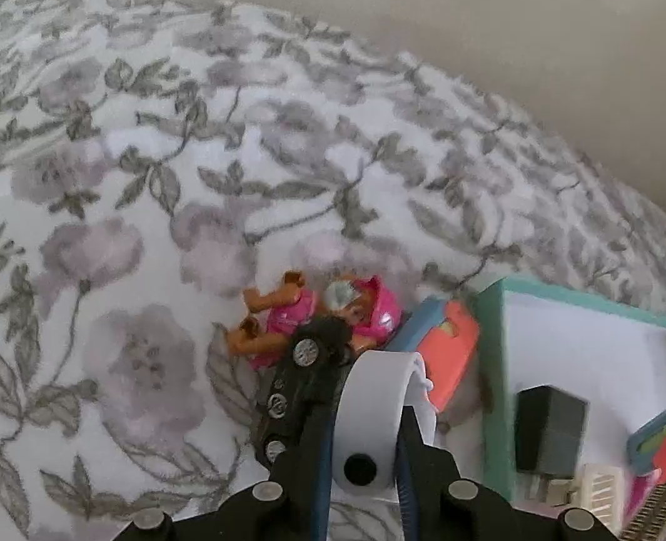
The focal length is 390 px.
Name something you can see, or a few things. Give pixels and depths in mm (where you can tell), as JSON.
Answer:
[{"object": "black toy car", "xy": [297, 384], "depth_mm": 145}, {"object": "white watch-style band", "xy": [373, 416]}, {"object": "coral-and-blue case", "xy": [448, 346], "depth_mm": 189}]

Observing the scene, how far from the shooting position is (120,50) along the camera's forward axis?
273 mm

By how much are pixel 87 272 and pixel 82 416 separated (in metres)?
0.08

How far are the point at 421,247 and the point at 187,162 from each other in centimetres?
16.2

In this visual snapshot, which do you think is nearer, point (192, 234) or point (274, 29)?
point (192, 234)

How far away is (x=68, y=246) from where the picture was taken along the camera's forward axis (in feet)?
0.61

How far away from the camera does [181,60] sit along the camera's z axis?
280 mm

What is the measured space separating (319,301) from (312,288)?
1.05 inches

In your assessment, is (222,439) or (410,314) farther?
(410,314)

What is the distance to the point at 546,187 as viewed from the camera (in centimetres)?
32.5

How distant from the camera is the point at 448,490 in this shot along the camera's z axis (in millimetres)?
71

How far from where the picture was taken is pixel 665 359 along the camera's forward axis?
277 mm

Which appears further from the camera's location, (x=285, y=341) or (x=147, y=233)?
(x=147, y=233)

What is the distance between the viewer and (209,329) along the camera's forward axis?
0.19 m

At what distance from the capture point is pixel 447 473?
8.1 cm

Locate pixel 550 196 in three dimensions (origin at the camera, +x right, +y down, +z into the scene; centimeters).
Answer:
(20.5, -7.7, 32.2)

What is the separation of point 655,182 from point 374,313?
562mm

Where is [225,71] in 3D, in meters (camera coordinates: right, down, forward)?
(-0.091, -0.168, 0.282)
